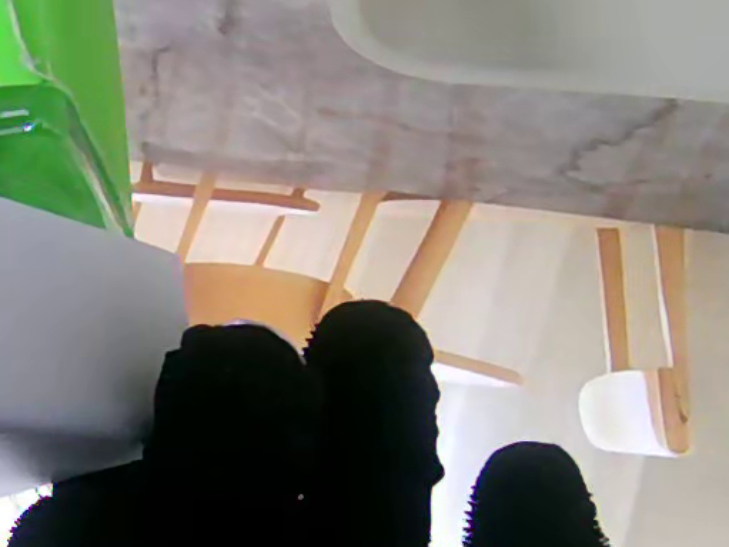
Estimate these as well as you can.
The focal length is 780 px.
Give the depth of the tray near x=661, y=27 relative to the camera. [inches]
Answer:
approx. 11.7 inches
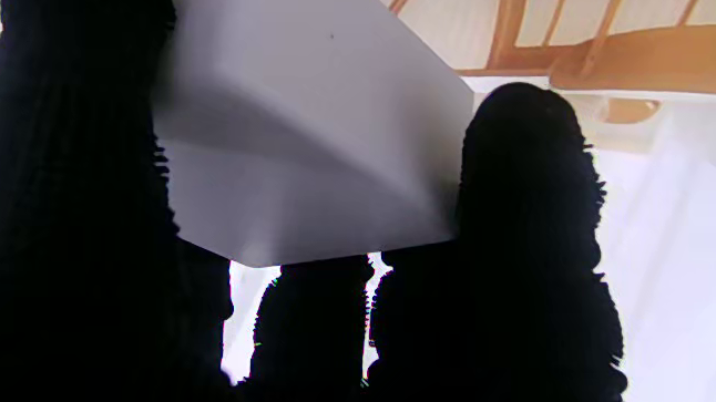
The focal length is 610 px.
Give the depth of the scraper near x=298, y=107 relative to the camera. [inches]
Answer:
approx. 3.3 inches
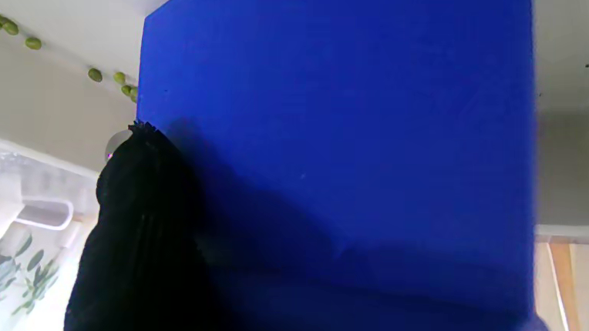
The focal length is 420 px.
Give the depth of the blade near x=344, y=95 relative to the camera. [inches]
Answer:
approx. 3.0 inches
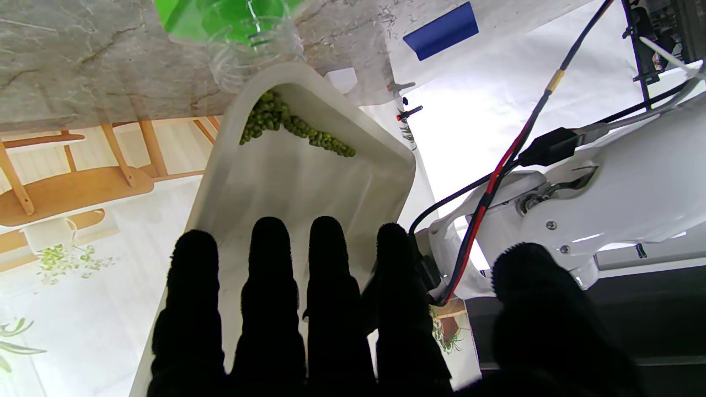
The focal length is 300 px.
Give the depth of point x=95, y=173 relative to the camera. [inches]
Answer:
approx. 17.1 inches
